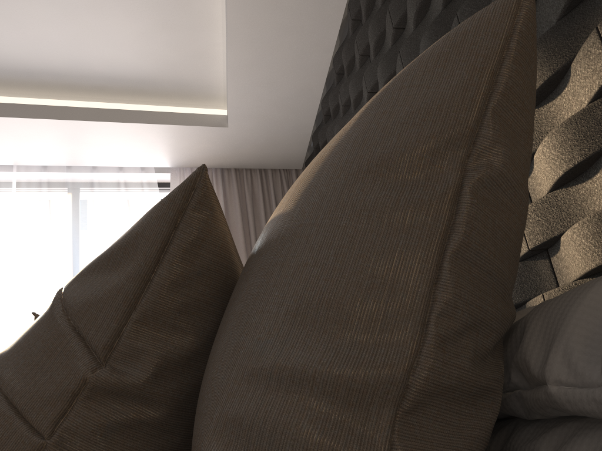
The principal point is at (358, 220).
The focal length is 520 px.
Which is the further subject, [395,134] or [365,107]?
[365,107]

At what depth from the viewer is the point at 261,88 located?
2924mm

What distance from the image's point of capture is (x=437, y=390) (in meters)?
0.41

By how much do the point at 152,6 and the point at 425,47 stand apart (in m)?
1.53

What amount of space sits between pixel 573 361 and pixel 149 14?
2.66 m

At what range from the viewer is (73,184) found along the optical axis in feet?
10.9

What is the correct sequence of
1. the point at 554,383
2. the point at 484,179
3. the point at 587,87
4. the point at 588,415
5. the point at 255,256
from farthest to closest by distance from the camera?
the point at 587,87, the point at 255,256, the point at 484,179, the point at 554,383, the point at 588,415

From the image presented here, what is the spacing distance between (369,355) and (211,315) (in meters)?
0.27

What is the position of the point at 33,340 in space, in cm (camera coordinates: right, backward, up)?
(-37, -60, -14)

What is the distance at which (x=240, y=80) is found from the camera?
2820 mm

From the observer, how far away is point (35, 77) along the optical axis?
2774 millimetres

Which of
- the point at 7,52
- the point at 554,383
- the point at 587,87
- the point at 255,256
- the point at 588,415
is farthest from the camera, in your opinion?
the point at 7,52

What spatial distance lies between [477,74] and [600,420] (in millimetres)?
316

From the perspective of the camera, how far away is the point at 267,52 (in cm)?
265

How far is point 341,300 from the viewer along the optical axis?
1.41 feet

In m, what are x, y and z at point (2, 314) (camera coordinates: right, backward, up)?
(-2.02, -2.94, -0.54)

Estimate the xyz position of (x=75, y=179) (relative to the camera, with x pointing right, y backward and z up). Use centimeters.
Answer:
(-182, -334, 26)

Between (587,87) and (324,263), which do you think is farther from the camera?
(587,87)

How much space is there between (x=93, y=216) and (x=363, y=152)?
3264mm

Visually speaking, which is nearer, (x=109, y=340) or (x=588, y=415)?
(x=588, y=415)

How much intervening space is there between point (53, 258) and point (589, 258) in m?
3.11

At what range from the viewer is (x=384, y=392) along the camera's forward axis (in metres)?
0.40

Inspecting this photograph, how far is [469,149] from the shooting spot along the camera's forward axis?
0.48 m
